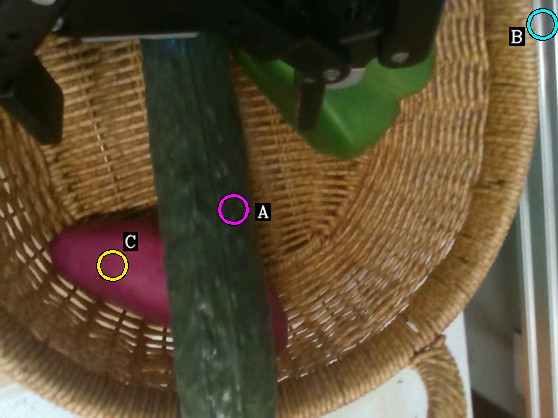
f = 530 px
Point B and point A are 0.363 m apart.
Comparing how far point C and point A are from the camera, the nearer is point A.
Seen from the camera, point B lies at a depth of 0.429 m.
